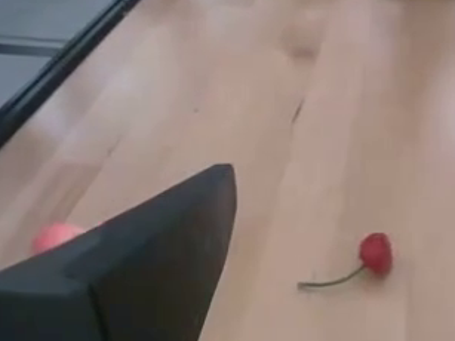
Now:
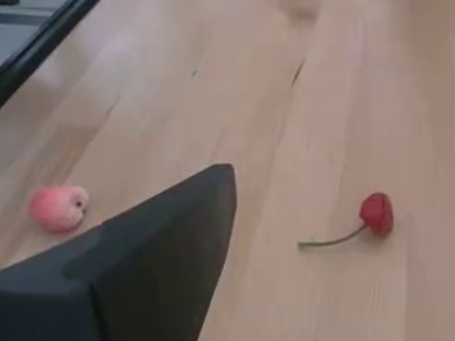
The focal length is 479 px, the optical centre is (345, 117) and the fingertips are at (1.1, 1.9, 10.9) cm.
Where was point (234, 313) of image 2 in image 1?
out of view
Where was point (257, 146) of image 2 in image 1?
[258, 183]
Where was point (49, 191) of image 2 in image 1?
[51, 229]
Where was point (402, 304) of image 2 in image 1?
out of view
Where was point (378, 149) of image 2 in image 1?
[377, 187]
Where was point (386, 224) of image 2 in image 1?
[385, 264]
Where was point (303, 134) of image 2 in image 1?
[303, 172]
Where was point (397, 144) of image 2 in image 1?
[396, 183]
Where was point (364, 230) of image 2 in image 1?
[364, 270]
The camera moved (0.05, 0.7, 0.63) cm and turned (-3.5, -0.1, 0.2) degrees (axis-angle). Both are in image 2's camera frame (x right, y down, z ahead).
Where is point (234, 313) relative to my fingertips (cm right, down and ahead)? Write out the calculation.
In image 1: out of view, so can't triangulate
Depth: about 26.2 cm
Right of the camera = (x - centre x) * depth / focal length = (234 - 345) * 26.2 / 479 = -6.1 cm
Down from the camera = (y - centre y) * depth / focal length = (313 - 117) * 26.2 / 479 = 10.7 cm
Offset = (right, down, depth) - fingertips = (-6.1, 10.7, 26.2) - (1.1, 1.9, 10.9) = (-7.2, 8.8, 15.3) cm
Between the fingers? no
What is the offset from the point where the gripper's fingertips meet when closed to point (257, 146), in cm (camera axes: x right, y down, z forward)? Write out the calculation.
In image 1: (258, 183)
Lens distortion: small
With the camera's turn undone = (258, 183) rotated by (3.5, 0.1, -0.2) degrees = (260, 154)
Parallax in y = 154 - 146 = 8 px, too small to triangulate
Depth: about 35.2 cm
Right of the camera = (x - centre x) * depth / focal length = (257 - 345) * 35.2 / 479 = -6.5 cm
Down from the camera = (y - centre y) * depth / focal length = (146 - 117) * 35.2 / 479 = 2.1 cm
Offset = (right, down, depth) - fingertips = (-6.5, 2.1, 35.2) - (1.1, 1.9, 10.9) = (-7.6, 0.2, 24.3) cm
Between the fingers? no
